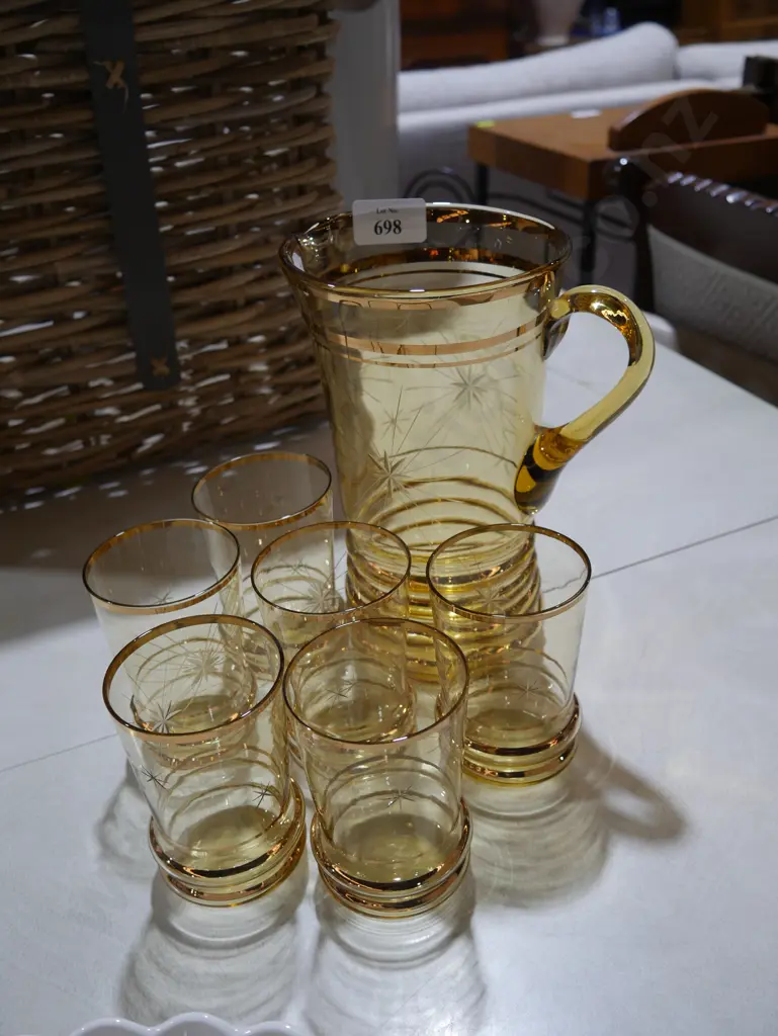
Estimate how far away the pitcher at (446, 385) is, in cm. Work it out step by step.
Endpoints: (285, 242), (533, 518)
Actual size ~ 18.5 cm
Apparent size = sqrt((533 - 285)**2 + (518 - 242)**2) = 371 px
Focal length ~ 960 px
Distance from the camera = focal length * actual size / apparent size = 960 * 18.5 / 371 = 47.9 cm
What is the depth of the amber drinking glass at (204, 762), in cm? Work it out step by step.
Endpoints: (172, 622), (261, 896)
Actual size ~ 11.8 cm
Apparent size = sqrt((261 - 172)**2 + (896 - 622)**2) = 288 px
Distance from the camera = focal length * actual size / apparent size = 960 * 11.8 / 288 = 39.3 cm
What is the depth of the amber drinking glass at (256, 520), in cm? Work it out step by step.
Endpoints: (258, 452), (259, 621)
Actual size ~ 8.9 cm
Apparent size = sqrt((259 - 258)**2 + (621 - 452)**2) = 169 px
Distance from the camera = focal length * actual size / apparent size = 960 * 8.9 / 169 = 50.6 cm
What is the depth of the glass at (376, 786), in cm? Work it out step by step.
Endpoints: (376, 618), (379, 916)
Actual size ~ 11.8 cm
Apparent size = sqrt((379 - 376)**2 + (916 - 618)**2) = 298 px
Distance from the camera = focal length * actual size / apparent size = 960 * 11.8 / 298 = 38.0 cm
